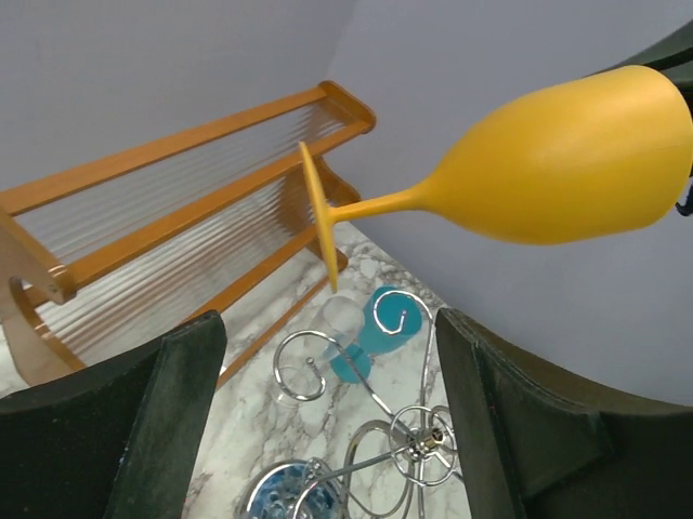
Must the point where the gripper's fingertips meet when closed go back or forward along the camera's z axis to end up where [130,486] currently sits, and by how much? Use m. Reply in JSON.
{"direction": "back", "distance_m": 0.066}

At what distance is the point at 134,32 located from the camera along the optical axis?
466 mm

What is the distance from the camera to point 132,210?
44.2cm

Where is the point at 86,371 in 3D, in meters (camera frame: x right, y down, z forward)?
(-0.057, 0.023, 0.091)

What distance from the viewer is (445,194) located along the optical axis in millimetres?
207

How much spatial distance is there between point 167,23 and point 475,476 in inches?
22.27

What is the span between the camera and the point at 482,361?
3.92 inches

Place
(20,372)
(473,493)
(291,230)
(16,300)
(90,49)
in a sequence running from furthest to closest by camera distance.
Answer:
(291,230)
(20,372)
(90,49)
(16,300)
(473,493)

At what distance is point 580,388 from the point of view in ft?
0.26

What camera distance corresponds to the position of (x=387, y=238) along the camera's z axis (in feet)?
3.17

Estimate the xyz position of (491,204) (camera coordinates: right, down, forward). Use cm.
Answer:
(6.6, -2.8, 19.9)

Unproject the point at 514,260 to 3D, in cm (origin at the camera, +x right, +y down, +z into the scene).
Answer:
(32.1, -1.0, 82.6)

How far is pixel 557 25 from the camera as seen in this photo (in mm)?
621

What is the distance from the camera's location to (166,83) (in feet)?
1.81

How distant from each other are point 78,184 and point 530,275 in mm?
749

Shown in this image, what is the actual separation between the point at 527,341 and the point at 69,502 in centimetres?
93.5

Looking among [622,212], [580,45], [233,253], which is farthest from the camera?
[233,253]

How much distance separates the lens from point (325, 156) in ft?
3.12

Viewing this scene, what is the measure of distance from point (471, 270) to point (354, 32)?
0.52 m

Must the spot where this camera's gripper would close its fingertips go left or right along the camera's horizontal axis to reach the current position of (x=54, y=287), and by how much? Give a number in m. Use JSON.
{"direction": "left", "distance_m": 0.204}

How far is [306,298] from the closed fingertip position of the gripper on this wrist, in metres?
0.60

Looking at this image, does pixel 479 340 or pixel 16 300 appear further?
pixel 16 300

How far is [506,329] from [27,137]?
864mm

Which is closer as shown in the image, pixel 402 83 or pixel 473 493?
pixel 473 493

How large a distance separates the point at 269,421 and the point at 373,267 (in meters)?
0.39

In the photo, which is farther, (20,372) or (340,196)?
(340,196)

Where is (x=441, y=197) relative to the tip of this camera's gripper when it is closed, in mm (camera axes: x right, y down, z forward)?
(52, -52, 59)
